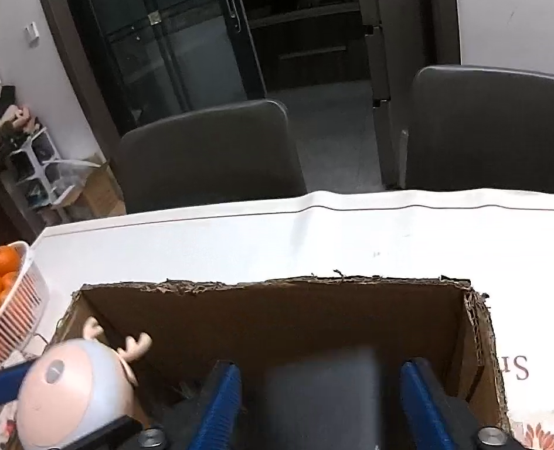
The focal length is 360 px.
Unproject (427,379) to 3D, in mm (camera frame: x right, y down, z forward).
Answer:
(42, 43, 88)

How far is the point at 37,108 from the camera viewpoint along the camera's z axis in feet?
4.893

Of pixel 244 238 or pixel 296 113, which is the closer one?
pixel 244 238

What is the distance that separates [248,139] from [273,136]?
0.041 m

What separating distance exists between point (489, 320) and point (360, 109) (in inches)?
101.64

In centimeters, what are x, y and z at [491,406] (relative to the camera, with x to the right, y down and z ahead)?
(7.5, 6.2, 9.9)

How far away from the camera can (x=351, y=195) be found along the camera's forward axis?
0.466 meters

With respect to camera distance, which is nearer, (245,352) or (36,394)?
(36,394)

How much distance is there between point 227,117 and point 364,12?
38.81 inches

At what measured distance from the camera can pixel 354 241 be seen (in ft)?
1.311

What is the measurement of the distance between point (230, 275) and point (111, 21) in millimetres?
1448

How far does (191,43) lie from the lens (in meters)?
1.288

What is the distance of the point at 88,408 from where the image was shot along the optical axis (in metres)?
0.117

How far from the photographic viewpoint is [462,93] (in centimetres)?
51.5

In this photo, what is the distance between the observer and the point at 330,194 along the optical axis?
478 mm

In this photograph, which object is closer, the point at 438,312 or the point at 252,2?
the point at 438,312

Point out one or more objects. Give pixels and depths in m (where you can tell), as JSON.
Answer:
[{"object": "black power adapter", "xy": [323, 412]}, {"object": "brown cardboard box", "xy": [278, 288], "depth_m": 0.164}]

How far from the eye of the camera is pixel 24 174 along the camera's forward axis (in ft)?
4.961
